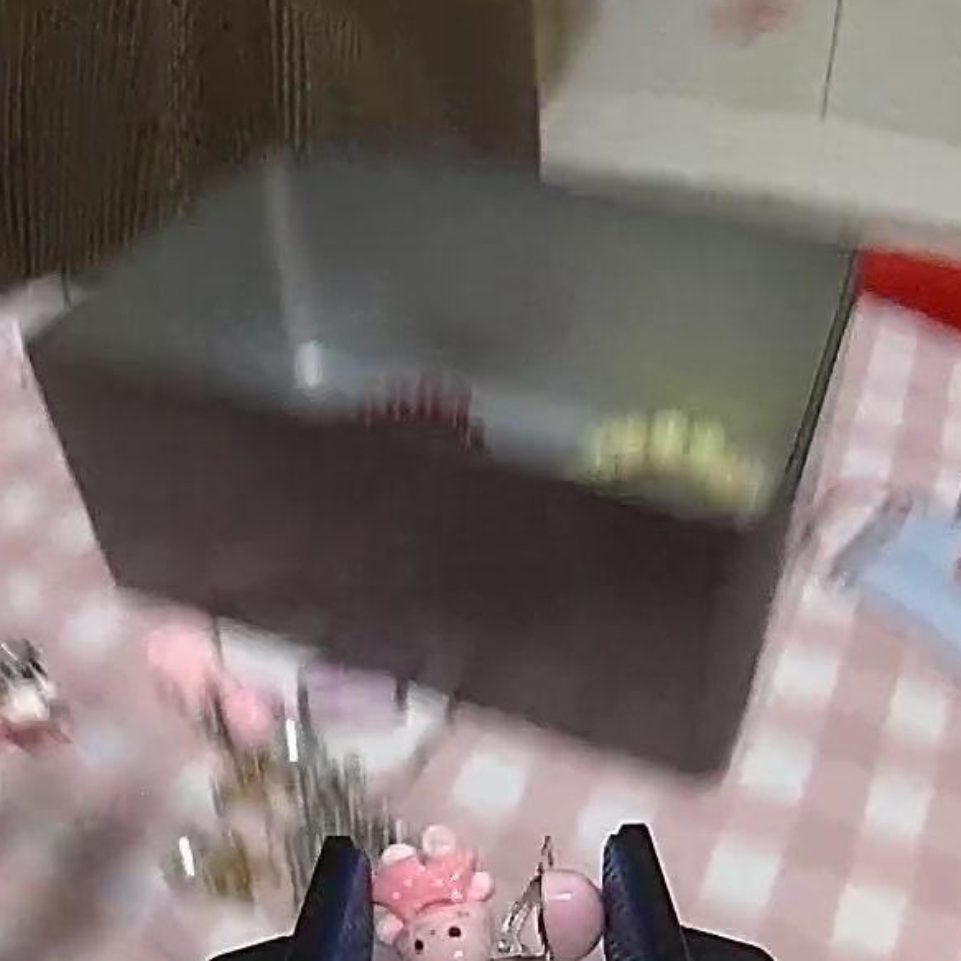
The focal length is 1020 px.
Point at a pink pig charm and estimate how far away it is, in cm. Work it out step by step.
Location: (435, 917)
Edge pixels: (400, 955), (492, 907)
Size in pixels = √((492 - 400)² + (955 - 907)²) = 104 px
True size ≈ 1.3 cm
Distance = focal length × true size / size in pixels = 1020 × 1.3 / 104 = 12.8 cm
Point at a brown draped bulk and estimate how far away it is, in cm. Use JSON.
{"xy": [69, 18], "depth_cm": 61.8}
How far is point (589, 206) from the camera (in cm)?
20.8
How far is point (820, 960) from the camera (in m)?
0.160
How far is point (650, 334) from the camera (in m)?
0.226
